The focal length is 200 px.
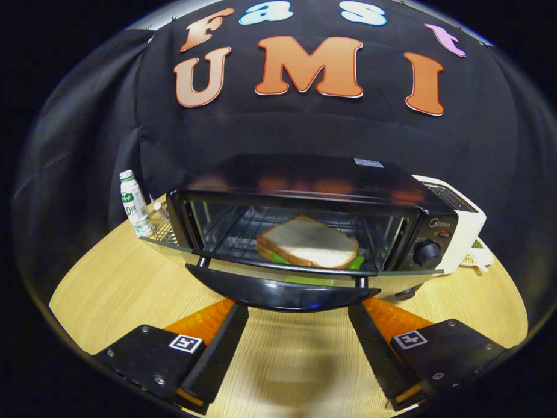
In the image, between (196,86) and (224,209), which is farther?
(196,86)

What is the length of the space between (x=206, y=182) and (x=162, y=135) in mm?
734

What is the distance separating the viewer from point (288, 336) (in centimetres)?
19.2

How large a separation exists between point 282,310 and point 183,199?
0.512 ft

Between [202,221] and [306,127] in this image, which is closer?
[202,221]

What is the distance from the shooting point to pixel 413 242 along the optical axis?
0.156 metres

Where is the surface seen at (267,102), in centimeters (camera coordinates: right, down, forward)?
(-4.3, -38.5, 54.0)

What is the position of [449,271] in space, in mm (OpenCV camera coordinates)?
(317, 133, 247)

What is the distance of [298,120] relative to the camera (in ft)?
1.801

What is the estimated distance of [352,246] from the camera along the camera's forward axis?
209mm

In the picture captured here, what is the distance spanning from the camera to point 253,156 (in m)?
0.310

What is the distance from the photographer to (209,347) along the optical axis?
0.067 metres

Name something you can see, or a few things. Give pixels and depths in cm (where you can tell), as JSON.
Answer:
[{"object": "sandwich", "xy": [307, 242], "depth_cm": 21.8}, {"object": "toaster oven", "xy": [316, 195], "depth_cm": 16.5}, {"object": "rack", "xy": [244, 230], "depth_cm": 33.5}, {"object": "table", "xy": [292, 363]}, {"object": "door handle", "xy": [283, 294]}]

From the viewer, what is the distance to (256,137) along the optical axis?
61.2 centimetres

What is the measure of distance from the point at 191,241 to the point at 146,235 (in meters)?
0.264

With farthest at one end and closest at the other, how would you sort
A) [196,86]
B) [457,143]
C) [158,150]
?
1. [158,150]
2. [196,86]
3. [457,143]

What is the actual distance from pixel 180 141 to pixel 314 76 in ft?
1.867

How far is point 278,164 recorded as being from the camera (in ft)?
0.851
